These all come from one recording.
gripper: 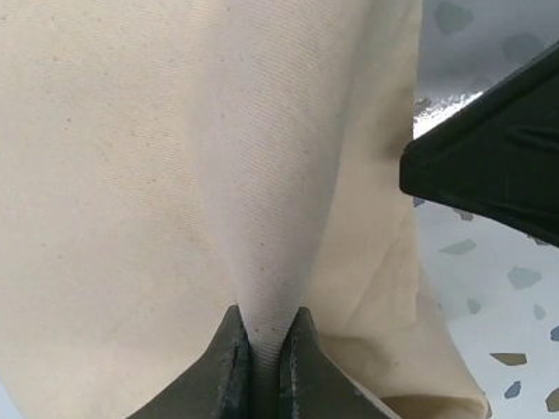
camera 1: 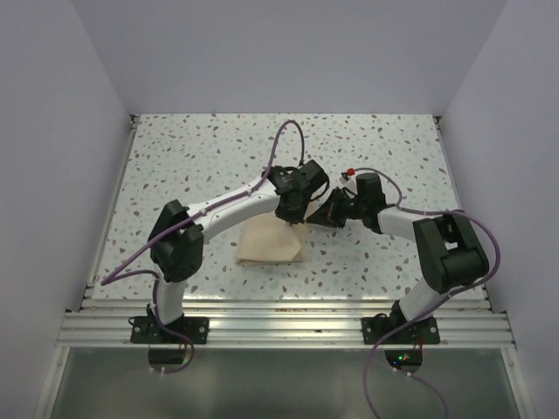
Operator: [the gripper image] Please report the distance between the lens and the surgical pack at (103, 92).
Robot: I'd say 21.1 centimeters.
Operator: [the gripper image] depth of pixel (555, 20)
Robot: I'd estimate 20.1 centimeters.
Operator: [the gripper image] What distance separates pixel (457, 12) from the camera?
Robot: Estimated at 20.3 centimeters.
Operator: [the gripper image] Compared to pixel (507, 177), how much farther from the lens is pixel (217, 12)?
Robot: 6.1 centimeters, approximately.
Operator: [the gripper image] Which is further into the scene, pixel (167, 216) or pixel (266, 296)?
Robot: Pixel (167, 216), by depth.
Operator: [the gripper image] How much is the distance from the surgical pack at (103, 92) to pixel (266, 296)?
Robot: I'd say 12.7 centimeters.
